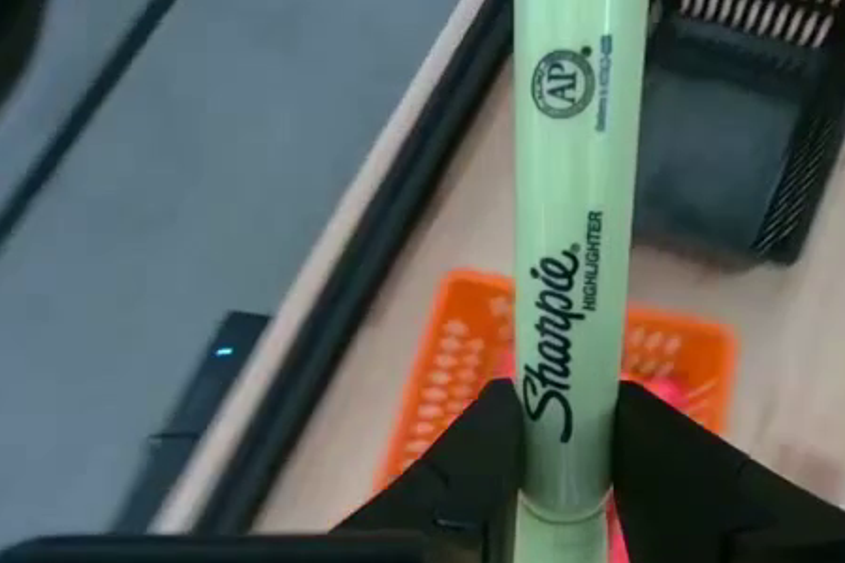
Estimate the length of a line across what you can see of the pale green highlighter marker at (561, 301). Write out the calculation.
Physical span ~ 1.6 cm
Edges: (517, 301), (624, 301)
Apparent span = 624 - 517 = 107 px
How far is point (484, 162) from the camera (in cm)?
31.7
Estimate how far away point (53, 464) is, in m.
1.241
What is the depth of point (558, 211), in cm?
8.2
